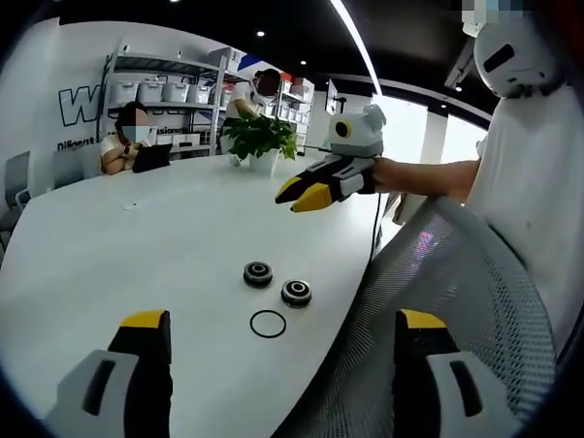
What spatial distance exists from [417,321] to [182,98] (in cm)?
263.2

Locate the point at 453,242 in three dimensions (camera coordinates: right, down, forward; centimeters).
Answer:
(20.1, 2.9, 19.6)

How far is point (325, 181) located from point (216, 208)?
0.365 metres

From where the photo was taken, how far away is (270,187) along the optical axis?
769 millimetres

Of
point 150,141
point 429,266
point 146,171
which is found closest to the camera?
point 429,266

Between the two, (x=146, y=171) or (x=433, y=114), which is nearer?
(x=146, y=171)

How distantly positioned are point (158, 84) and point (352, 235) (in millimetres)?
2398

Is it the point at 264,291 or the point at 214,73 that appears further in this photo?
the point at 214,73

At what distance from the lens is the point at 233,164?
1098 millimetres

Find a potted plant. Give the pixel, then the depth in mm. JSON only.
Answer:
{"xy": [260, 140], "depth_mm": 891}

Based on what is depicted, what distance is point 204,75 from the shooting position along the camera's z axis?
2282 mm

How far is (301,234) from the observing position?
0.461 metres

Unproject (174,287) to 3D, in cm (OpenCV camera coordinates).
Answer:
(-17.2, 10.0, 25.2)

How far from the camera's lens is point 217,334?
20.2 centimetres

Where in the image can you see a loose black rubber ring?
[252,324]

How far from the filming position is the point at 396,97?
14.905ft

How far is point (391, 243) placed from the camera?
1.231 ft

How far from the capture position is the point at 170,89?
162.9 cm

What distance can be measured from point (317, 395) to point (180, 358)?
0.153m
